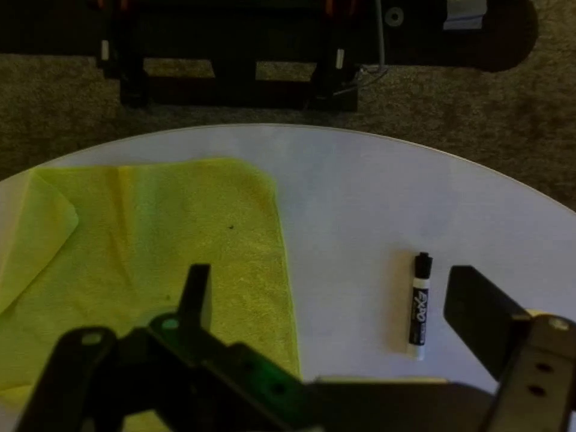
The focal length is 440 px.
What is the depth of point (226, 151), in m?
0.486
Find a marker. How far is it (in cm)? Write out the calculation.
Position in the image: (422, 263)
Edge pixels: (415, 357), (423, 252)
Apparent span = sqrt((423 - 415)^2 + (357 - 252)^2) = 105 px
Actual span: about 12.3 cm
Depth = focal length * actual span / apparent span = 440 * 12.3 / 105 = 51.5 cm
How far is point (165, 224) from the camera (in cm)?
49.4
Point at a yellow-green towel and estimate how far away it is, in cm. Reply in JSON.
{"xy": [121, 224], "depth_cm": 49.2}
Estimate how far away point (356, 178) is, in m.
0.487
